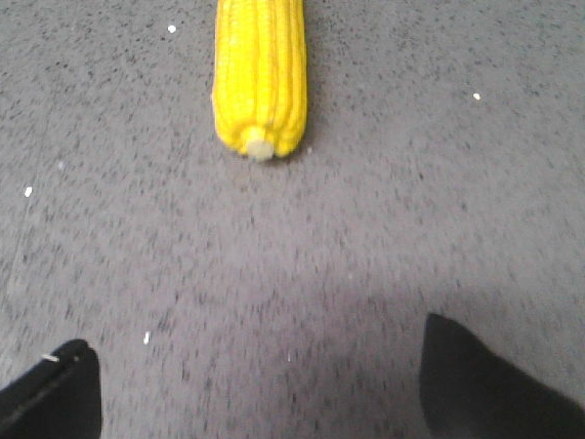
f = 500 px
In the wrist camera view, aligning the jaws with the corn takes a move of 0 centimeters left and 6 centimeters up.
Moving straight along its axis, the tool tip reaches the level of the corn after 17 centimeters.
